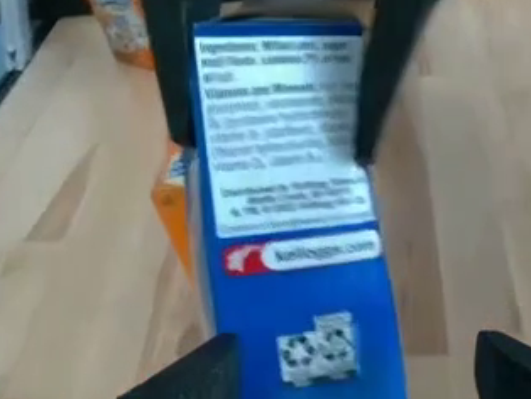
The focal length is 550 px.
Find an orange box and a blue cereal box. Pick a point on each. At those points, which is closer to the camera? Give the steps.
Orange box: at (127, 36), depth: about 52.7 cm
Blue cereal box: at (290, 257), depth: about 11.5 cm
Comparison: 11.5 < 52.7
Answer: blue cereal box
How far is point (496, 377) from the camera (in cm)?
9.4
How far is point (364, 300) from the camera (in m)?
0.12
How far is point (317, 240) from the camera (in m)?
0.12
